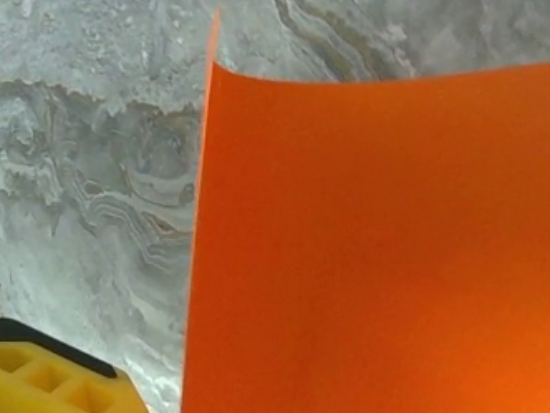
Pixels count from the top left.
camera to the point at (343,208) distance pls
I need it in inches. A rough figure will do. 6
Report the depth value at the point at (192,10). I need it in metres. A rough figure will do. 0.22
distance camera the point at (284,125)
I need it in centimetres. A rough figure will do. 17
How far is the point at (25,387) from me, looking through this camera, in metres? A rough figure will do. 0.14
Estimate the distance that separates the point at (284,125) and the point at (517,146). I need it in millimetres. 55
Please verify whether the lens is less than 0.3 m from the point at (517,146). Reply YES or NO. YES
